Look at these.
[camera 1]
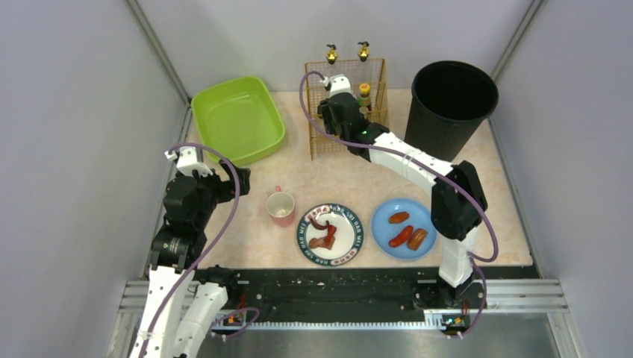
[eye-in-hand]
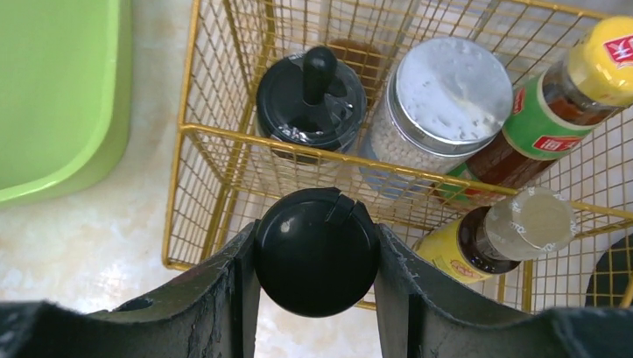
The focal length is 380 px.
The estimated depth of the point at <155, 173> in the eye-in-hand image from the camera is 34.8 centimeters.
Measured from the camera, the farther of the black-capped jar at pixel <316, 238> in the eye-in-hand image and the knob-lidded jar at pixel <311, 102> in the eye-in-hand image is the knob-lidded jar.
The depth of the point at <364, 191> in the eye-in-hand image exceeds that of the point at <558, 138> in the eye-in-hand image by 13.0 centimeters.
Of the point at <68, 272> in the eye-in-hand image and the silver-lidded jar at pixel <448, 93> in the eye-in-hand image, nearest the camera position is the silver-lidded jar at pixel <448, 93> in the eye-in-hand image.
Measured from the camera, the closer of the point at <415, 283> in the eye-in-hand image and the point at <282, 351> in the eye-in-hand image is the point at <415, 283> in the eye-in-hand image.
